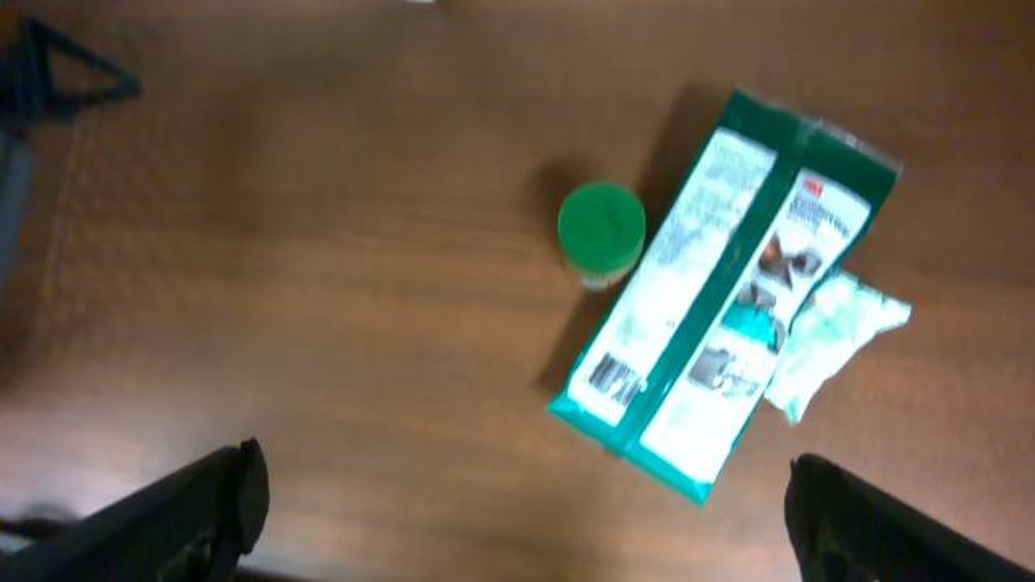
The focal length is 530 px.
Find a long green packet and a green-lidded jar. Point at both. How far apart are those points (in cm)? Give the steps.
Long green packet: at (788, 185), depth ≈ 39.9 cm
Green-lidded jar: at (602, 220), depth ≈ 39.6 cm
Gap across the image ≈ 14.6 cm
Depth gap = 39.9 - 39.6 = 0.3 cm
Distance = sqrt(gap across the image^2 + depth gap^2) = sqrt(14.6^2 + 0.3^2) = 14.6 cm
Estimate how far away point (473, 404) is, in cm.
46.4
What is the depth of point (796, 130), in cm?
40.9
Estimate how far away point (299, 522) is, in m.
0.464
